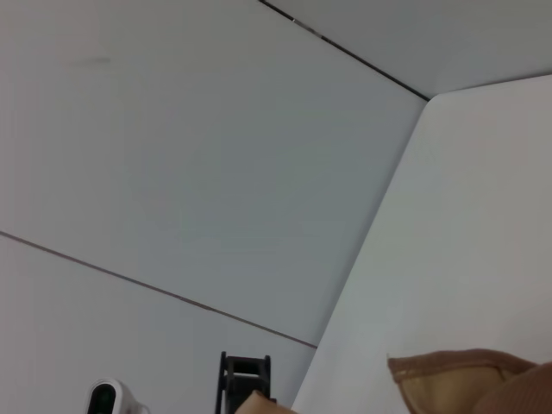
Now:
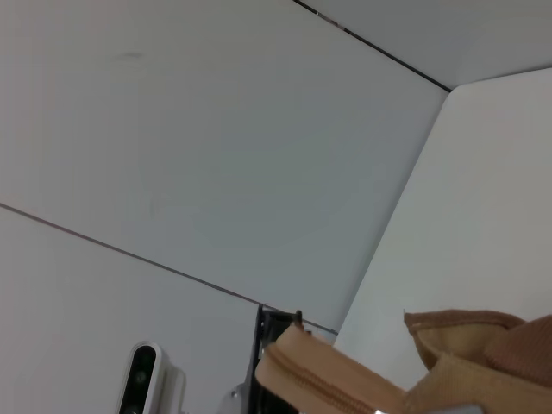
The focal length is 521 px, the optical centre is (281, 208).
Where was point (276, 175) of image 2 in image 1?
[252, 185]
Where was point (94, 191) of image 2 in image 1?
[59, 203]
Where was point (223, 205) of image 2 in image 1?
[197, 217]
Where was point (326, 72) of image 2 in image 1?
[303, 79]
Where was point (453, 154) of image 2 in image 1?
[432, 165]
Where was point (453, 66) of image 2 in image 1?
[431, 75]
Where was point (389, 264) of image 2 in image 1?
[368, 276]
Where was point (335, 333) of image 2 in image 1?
[314, 347]
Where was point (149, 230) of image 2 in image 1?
[119, 244]
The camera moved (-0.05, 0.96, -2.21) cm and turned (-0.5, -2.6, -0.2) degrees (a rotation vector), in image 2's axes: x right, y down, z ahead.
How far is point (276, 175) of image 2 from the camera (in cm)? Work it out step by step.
Match in image 1: (252, 185)
Lens distortion: small
Corrected for the turn = (252, 185) rotated by (0.5, 2.6, 0.2) degrees = (276, 180)
Shift in y = 180 - 175 = 5 px, too small to triangulate
Estimated depth ~ 71.4 cm
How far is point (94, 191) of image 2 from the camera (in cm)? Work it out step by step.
Match in image 1: (59, 203)
Lens distortion: small
Corrected for the turn = (59, 203) rotated by (0.5, 2.6, 0.2) degrees = (86, 198)
Shift in x = 86 - 94 = -8 px, too small to triangulate
Estimated depth ~ 65.5 cm
